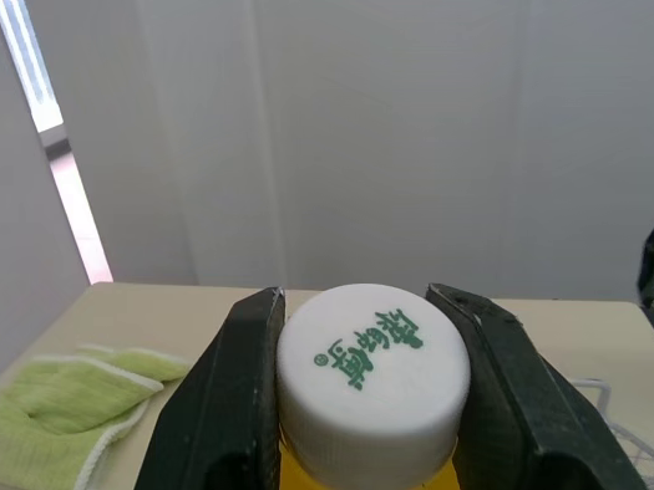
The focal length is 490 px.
- Quick sanity check: the spot at pixel [576, 393] more than 1.6 in out from the camera?
- yes
- Quick sanity check: the spot at pixel [425, 348] more than 4 in out from the camera?
- no
- Quick sanity check: the spot at pixel [442, 353] more than 2 in out from the camera?
- yes
- Quick sanity check: the spot at pixel [89, 440] more than 30 in out from the camera?
- no
